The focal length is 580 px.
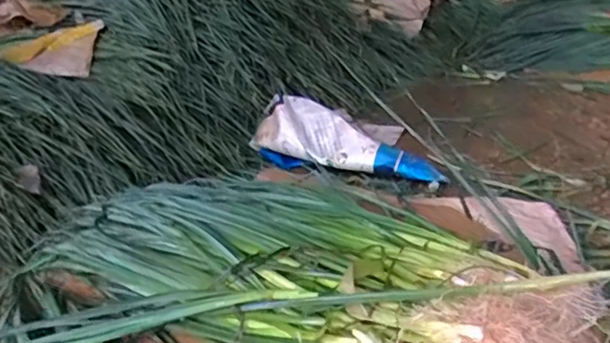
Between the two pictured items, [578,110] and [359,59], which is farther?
[359,59]

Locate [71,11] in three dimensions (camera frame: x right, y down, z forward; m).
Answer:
(-0.686, -0.471, 1.702)

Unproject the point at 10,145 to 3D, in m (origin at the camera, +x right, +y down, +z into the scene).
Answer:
(-0.675, -0.059, 1.328)

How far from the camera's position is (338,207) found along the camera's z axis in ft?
2.653

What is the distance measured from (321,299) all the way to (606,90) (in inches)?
79.29

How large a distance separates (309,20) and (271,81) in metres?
0.371

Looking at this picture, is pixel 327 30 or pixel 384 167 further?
pixel 327 30

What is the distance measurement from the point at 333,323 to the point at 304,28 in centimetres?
160.0

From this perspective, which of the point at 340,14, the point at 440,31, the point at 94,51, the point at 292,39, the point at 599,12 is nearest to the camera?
the point at 94,51

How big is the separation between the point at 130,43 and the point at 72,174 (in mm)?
399

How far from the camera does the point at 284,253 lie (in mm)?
662

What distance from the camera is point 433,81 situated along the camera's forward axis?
2.431 m

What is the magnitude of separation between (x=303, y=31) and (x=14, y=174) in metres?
1.088

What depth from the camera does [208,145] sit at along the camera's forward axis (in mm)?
1694

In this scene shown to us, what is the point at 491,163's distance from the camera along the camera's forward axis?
1746 mm

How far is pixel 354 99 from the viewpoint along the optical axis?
7.092ft

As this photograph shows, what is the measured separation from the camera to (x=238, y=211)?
2.611 ft

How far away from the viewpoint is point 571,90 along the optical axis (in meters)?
2.205

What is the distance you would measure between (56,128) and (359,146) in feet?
2.604

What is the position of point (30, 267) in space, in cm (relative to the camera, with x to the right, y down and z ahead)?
(-44.3, 15.5, 93.4)

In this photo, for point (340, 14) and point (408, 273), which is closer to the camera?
point (408, 273)

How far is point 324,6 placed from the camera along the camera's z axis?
7.036 feet

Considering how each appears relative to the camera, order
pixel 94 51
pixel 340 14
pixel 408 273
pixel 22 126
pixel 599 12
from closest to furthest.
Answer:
1. pixel 408 273
2. pixel 22 126
3. pixel 94 51
4. pixel 340 14
5. pixel 599 12
